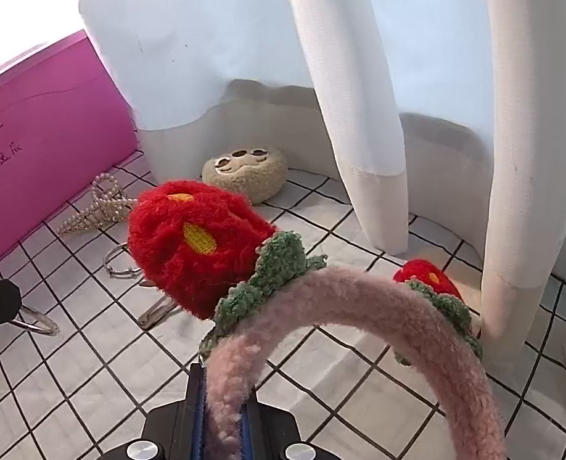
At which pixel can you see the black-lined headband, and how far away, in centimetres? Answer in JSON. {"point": null, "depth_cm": null}
